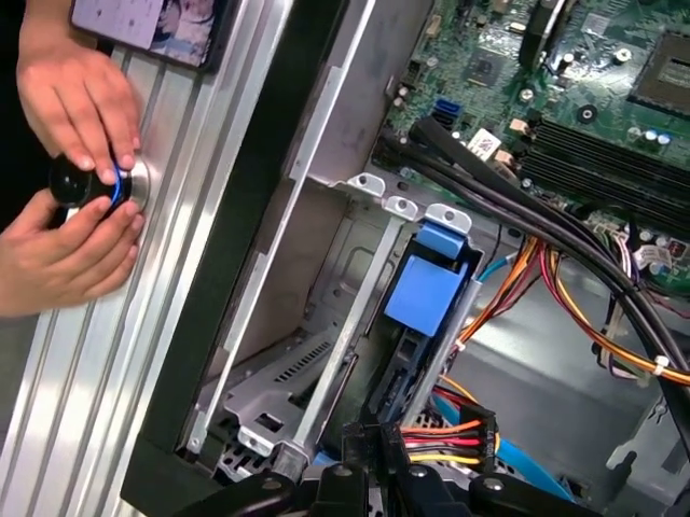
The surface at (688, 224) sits 251 millimetres from the camera.
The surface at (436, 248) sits 156 millimetres from the camera.
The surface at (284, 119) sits 157 millimetres from the camera.
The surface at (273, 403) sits 214 millimetres from the camera.
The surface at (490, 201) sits 221 millimetres from the camera.
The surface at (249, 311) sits 174 millimetres from the camera.
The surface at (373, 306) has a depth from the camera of 175 millimetres.
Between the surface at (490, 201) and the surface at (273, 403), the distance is 152 millimetres.
